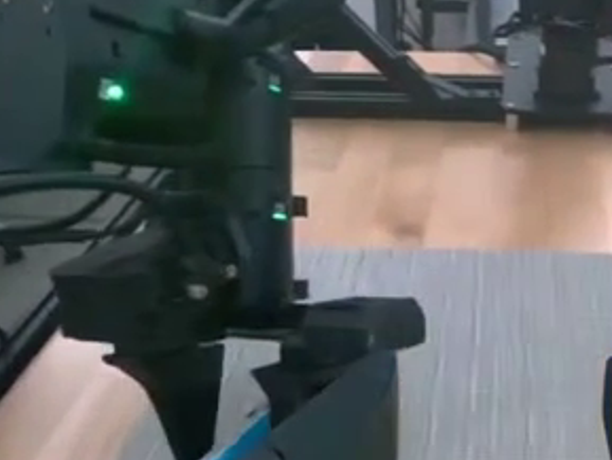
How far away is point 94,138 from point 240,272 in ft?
0.259

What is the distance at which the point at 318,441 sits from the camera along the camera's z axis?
0.245 ft

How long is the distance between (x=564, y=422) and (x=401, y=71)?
425mm

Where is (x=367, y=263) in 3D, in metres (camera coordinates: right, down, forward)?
(0.046, 0.025, 0.499)

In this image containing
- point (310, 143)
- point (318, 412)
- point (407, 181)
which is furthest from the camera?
point (310, 143)

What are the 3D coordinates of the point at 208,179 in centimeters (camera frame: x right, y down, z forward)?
(-3.9, -2.1, 30.7)

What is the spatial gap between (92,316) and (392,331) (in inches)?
4.83

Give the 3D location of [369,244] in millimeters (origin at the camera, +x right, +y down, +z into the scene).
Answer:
(50, 11, 521)

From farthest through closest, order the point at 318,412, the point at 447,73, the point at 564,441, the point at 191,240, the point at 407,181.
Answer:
the point at 447,73, the point at 407,181, the point at 564,441, the point at 191,240, the point at 318,412

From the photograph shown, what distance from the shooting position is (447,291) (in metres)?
0.459

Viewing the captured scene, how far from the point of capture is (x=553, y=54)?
0.635 meters

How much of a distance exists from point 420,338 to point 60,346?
0.909 ft

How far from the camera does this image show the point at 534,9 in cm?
60.0

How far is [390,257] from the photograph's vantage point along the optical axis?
502 millimetres

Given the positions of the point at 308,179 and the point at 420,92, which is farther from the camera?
the point at 420,92

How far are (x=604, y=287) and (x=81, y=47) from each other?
34.6cm

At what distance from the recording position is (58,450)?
0.398 metres

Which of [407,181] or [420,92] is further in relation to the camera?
[420,92]

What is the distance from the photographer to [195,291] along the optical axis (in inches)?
11.72

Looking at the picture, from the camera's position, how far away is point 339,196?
0.587 m

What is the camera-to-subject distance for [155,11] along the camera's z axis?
0.278 meters
